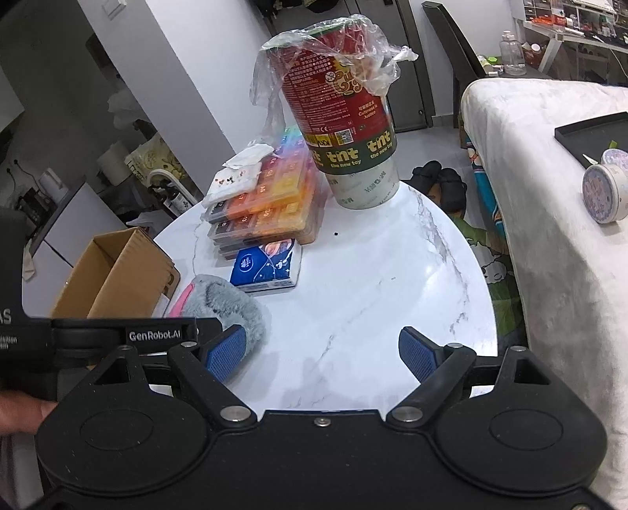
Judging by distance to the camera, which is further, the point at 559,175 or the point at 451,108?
the point at 451,108

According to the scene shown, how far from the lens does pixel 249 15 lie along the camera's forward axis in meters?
1.063

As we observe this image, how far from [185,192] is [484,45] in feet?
5.637

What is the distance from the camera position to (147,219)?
1359 mm

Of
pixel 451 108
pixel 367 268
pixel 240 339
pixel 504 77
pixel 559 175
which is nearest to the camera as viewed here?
pixel 240 339

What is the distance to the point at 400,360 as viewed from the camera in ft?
0.686

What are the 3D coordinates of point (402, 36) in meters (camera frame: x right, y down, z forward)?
(0.435, -1.215, 1.216)

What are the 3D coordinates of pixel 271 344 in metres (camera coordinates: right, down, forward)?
(-0.047, 0.078, 0.258)

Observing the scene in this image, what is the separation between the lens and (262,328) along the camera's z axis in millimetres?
273

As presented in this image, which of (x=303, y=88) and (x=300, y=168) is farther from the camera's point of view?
(x=300, y=168)

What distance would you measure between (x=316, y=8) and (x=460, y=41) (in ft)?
2.452

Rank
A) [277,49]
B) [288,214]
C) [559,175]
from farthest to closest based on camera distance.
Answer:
[559,175] > [288,214] > [277,49]

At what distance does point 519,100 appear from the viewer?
2.496ft

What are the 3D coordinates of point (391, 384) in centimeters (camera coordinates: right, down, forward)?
(5.1, 9.4, 20.0)

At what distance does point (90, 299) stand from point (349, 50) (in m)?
0.473

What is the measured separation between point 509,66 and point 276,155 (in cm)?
135.6

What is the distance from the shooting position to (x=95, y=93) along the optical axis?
138.3 cm

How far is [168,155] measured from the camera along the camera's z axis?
99.0cm

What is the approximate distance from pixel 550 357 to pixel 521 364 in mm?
632

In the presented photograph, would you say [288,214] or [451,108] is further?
[451,108]

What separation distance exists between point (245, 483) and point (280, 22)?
1806mm

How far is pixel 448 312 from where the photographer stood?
219mm

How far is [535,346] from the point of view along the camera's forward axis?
555 mm
